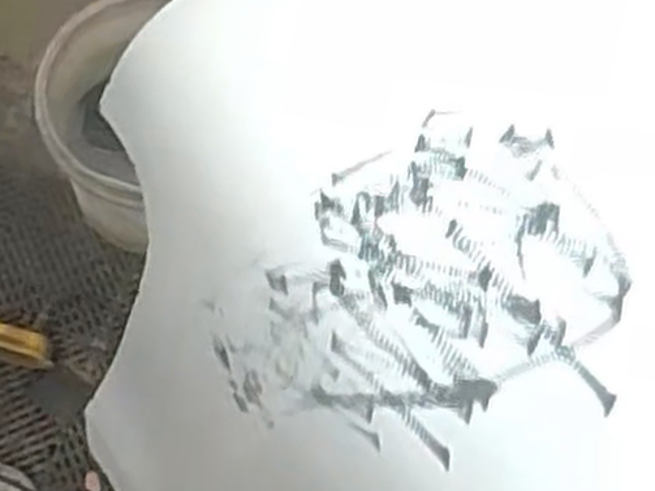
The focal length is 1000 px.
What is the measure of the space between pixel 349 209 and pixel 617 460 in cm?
17.5

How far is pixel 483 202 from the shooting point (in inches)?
20.27

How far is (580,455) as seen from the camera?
510 mm

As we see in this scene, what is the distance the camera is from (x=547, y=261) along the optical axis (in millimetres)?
508

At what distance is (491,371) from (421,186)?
97 mm

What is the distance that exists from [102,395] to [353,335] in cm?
46.1

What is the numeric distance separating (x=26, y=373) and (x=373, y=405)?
0.965m

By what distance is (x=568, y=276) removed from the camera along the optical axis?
506 mm

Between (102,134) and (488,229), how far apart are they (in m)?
0.921

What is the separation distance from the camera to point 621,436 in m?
0.508

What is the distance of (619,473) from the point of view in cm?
50.7

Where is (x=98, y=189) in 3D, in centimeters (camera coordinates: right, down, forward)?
(-28.1, -6.9, 120.2)

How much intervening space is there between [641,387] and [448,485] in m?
0.107

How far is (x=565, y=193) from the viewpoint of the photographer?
0.509 meters

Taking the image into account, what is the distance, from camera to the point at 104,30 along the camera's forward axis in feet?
3.983

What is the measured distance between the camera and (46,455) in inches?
54.57

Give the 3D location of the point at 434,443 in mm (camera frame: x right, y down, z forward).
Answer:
(52, 99, 535)

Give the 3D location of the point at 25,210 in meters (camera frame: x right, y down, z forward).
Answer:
(-0.453, -0.053, 1.463)
